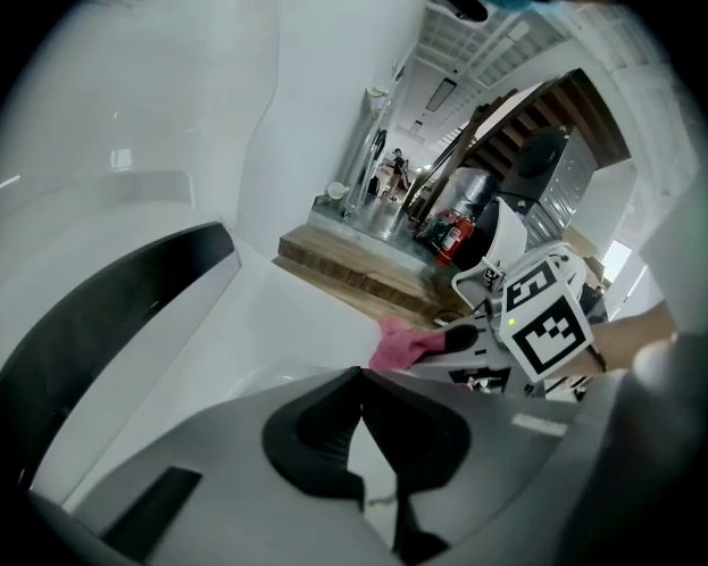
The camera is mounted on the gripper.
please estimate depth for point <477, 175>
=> That's 1.542 metres.
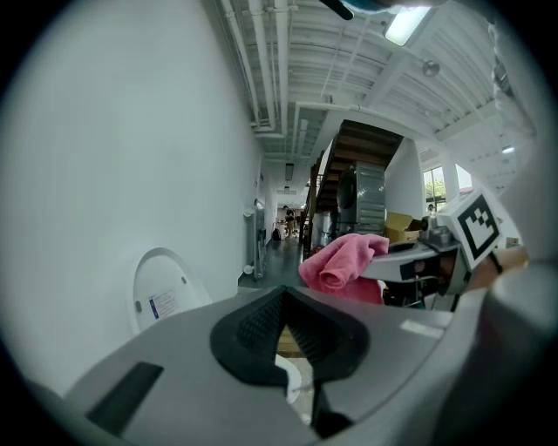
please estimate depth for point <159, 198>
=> That's 0.458 metres.
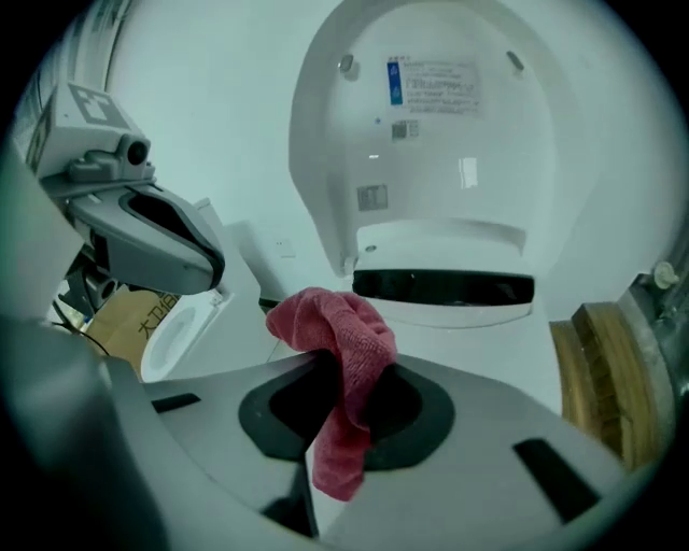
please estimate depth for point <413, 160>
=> That's 0.210 metres.
